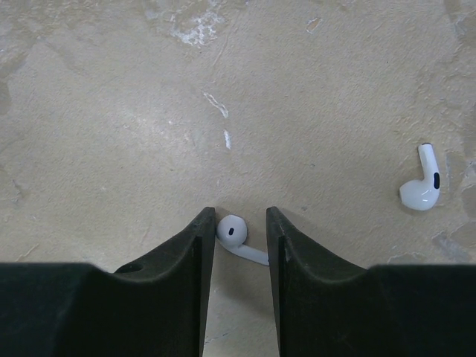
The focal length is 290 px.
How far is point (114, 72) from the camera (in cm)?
15.4
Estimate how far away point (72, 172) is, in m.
0.158
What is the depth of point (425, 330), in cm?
3.0
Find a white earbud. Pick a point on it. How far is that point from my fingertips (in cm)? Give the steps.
Where the fingertips would meet: at (240, 213), depth ≈ 15.0 cm
White earbud: at (232, 230), depth ≈ 15.0 cm
Forward = object depth - fingertip depth = 15.0 - 15.0 = 0.0 cm
Right of the fingertips ≈ -0.4 cm
Down from the fingertips ≈ 0.9 cm
Total distance = √(forward² + right² + down²) = √(0.0² + (-0.4)² + 0.9²) = 1.0 cm
